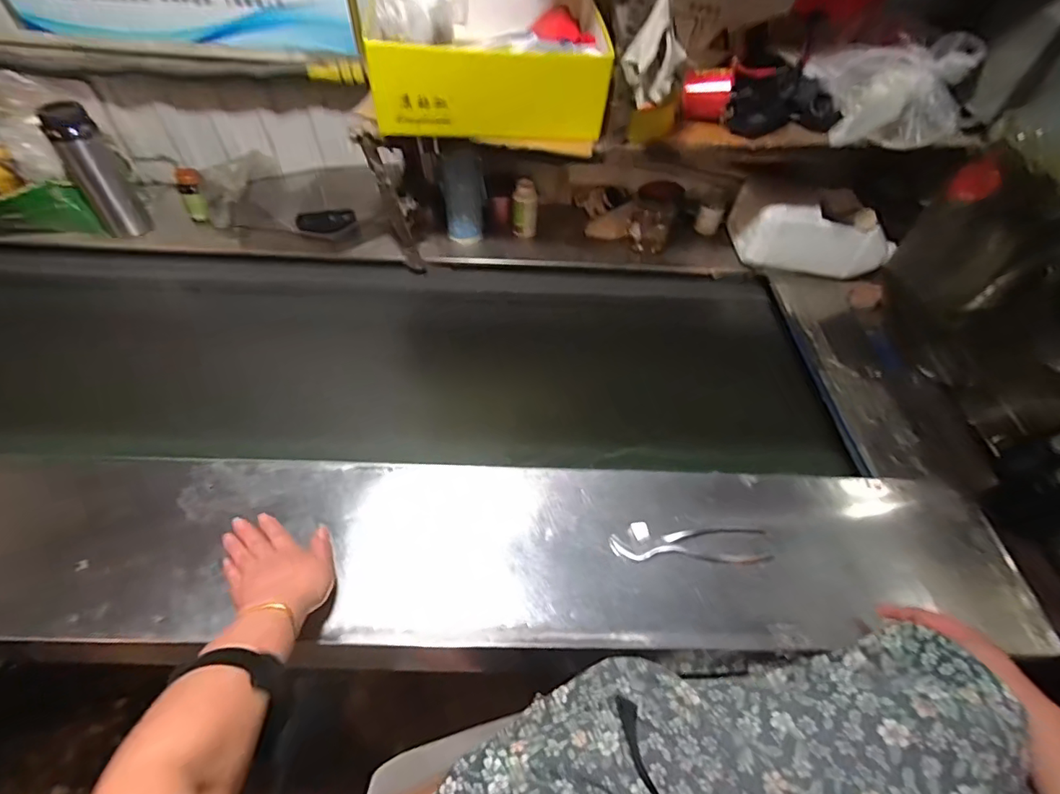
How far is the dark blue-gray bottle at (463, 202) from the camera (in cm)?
97.9
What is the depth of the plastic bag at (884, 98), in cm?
72.8
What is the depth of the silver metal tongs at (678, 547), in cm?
64.7
